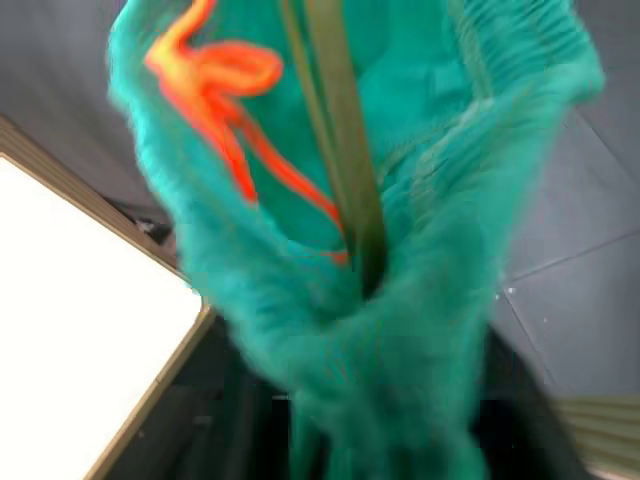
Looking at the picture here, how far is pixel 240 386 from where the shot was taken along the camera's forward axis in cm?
6.1

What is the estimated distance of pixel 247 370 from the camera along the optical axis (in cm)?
6.3

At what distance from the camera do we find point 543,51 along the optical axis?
3.29 inches

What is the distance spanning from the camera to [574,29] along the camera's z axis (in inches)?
3.27

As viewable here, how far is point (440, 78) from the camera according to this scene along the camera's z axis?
0.104m

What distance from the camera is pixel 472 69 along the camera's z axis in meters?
0.096

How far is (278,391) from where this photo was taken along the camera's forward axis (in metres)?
0.062

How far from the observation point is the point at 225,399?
0.195ft
